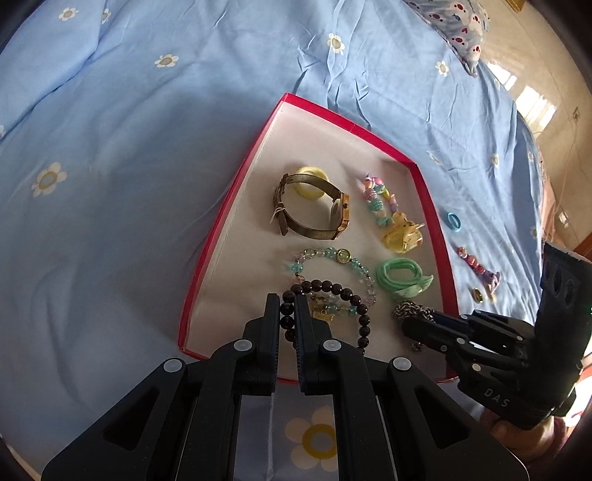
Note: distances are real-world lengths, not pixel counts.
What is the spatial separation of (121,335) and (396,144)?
0.442 metres

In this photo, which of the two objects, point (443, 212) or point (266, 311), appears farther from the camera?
point (443, 212)

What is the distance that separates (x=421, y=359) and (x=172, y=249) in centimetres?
21.2

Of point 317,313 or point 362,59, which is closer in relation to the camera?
point 317,313

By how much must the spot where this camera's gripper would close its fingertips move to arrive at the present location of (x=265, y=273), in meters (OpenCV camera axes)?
(-0.012, -0.016, 0.012)

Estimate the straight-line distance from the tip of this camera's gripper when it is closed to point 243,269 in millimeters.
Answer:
33

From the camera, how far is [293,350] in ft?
0.404

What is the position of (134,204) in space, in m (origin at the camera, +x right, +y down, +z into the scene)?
(-0.118, -0.031, 0.150)

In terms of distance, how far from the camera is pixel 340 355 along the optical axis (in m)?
0.071

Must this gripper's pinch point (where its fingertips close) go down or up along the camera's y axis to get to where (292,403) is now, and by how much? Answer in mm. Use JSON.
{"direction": "down", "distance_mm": 58}

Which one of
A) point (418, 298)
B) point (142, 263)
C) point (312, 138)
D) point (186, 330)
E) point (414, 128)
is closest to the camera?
point (186, 330)

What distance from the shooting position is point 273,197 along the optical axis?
17.7 centimetres

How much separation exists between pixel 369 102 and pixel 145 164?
1.421ft

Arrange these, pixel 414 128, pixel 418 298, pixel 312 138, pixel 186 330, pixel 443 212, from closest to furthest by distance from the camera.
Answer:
pixel 186 330 < pixel 418 298 < pixel 312 138 < pixel 443 212 < pixel 414 128

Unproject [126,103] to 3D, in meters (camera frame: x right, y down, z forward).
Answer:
(-0.212, -0.188, 0.206)

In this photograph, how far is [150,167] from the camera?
6.75 inches

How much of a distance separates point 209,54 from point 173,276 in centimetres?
41.3

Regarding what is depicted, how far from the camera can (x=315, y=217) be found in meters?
0.183

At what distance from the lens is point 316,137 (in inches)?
9.87

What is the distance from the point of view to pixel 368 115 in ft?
1.238

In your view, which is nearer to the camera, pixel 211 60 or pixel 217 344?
pixel 217 344

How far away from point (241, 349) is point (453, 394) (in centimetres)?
20.4

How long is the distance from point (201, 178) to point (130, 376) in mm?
159

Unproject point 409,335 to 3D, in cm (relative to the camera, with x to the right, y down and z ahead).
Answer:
(9.5, 7.1, 14.7)

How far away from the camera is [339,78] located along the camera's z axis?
35.9cm

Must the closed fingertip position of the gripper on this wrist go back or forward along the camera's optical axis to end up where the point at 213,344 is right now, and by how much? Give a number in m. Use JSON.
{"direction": "back", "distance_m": 0.021}

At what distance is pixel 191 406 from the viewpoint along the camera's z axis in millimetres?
60
